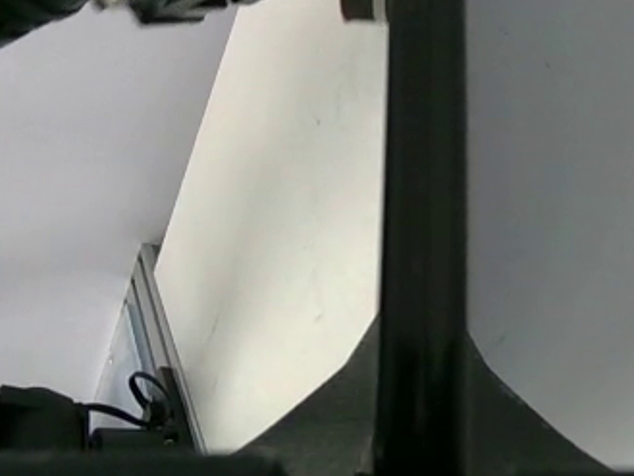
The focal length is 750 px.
**Question:** How far into the scene is the spot at pixel (253, 141), counting from the camera, in cm? Digits only.
**Answer:** 62.2

**Question:** The spot at pixel (56, 79) is less than 50 cm from camera, true?
**Answer:** No

**Question:** distance the spot at pixel (253, 141) and the spot at pixel (56, 79)
Answer in cm. Digits only.
**Answer:** 24.7

**Question:** Given the spot at pixel (51, 253) and the spot at pixel (476, 132), return the one farther from the camera.
**Answer:** spot at pixel (51, 253)

**Question:** Order the spot at pixel (155, 351) and the spot at pixel (581, 114) by distance to the camera: which is closest?
**Answer:** spot at pixel (581, 114)

**Question:** how far apart the spot at pixel (476, 132) and the spot at pixel (155, 351)
Answer in cm. Digits only.
**Answer:** 47.4

**Question:** Distance of the spot at pixel (509, 91) relative to the spot at pixel (51, 253), in cm? Digits only.
**Answer:** 62.7

